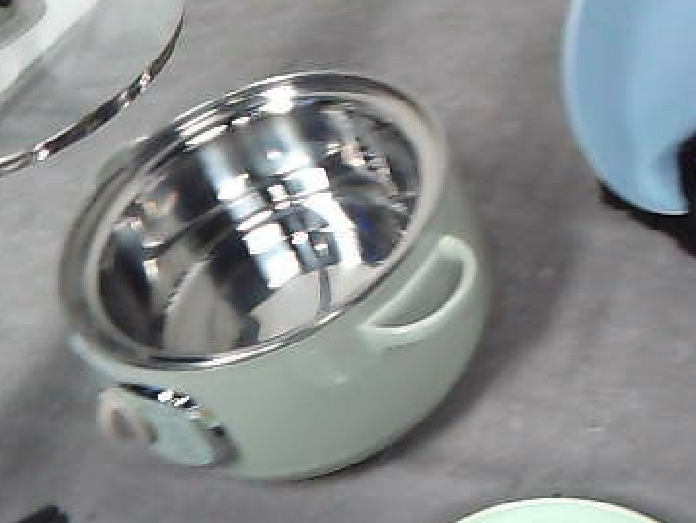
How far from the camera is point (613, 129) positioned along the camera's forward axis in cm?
53.6

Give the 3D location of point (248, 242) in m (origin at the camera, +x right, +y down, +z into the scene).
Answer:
(-0.068, -0.012, 0.608)

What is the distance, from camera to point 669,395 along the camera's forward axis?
493 mm

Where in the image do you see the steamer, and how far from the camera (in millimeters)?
(275, 274), 616 millimeters

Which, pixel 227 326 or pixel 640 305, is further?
pixel 227 326

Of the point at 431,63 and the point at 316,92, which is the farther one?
the point at 431,63

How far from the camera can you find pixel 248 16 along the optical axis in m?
0.96

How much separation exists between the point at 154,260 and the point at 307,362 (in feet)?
0.57

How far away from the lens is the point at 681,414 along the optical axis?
483 millimetres

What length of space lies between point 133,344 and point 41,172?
45.2cm

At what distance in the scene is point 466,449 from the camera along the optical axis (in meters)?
0.51

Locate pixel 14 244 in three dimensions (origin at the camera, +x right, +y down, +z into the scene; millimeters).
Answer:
(-297, -14, 809)

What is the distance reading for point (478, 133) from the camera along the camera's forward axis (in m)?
0.70

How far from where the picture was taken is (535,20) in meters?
0.78

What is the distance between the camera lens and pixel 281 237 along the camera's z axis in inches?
24.05

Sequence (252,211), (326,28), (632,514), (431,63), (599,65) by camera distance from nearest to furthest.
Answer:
1. (632,514)
2. (599,65)
3. (252,211)
4. (431,63)
5. (326,28)

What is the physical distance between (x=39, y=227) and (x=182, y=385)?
1.374 ft

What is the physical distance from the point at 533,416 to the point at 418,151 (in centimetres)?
17.0
